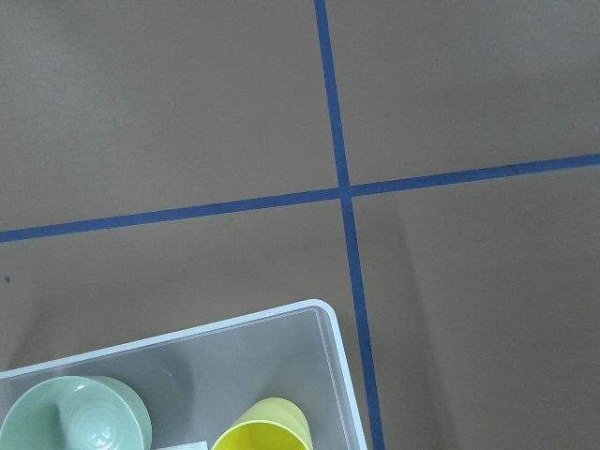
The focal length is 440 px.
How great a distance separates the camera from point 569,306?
1.202 feet

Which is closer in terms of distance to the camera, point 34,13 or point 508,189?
point 508,189

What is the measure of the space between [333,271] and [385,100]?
159 millimetres

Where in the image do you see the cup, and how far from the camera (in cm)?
(262, 433), 36.3 cm

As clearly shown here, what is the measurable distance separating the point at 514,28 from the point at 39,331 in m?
0.504

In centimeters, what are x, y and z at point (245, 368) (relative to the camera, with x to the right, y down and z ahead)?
(-4.8, 12.2, 37.8)

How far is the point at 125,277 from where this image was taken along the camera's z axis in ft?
1.283

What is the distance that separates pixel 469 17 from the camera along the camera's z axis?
1.279ft

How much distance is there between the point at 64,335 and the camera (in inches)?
15.37

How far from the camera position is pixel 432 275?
1.231ft

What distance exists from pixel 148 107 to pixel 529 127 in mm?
341

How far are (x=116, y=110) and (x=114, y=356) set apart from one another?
22.4 cm

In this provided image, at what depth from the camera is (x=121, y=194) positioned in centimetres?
39.7

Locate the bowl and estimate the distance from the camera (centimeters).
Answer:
[75,417], 38.0 centimeters

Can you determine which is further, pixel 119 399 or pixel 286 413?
pixel 119 399

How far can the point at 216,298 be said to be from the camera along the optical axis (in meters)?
0.385

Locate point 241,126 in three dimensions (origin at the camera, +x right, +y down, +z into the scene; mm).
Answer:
(-53, -92, 395)

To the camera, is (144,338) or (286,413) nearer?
(286,413)

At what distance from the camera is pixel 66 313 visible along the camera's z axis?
0.392 m
